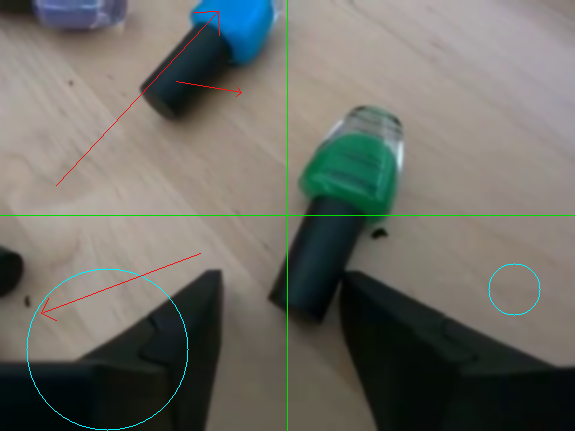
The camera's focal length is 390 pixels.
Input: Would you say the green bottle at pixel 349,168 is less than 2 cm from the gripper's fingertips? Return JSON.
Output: {"estimate": false}
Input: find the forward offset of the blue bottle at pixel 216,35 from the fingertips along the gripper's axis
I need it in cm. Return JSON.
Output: {"estimate_cm": 3.4}
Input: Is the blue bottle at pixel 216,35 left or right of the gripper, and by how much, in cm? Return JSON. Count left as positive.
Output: {"left_cm": 1.9}
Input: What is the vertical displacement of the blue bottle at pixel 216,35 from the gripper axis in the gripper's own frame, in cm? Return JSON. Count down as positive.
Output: {"down_cm": -6.6}
